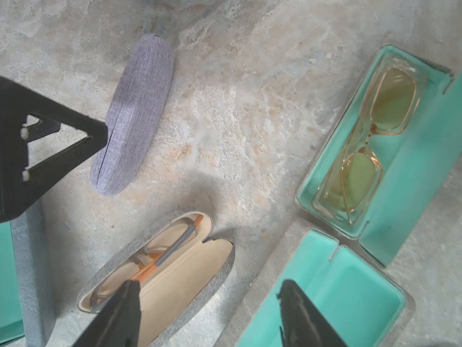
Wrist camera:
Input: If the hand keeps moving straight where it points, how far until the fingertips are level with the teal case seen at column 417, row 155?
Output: 11.8 cm or so.
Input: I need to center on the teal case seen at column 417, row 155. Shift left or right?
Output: I'm going with right.
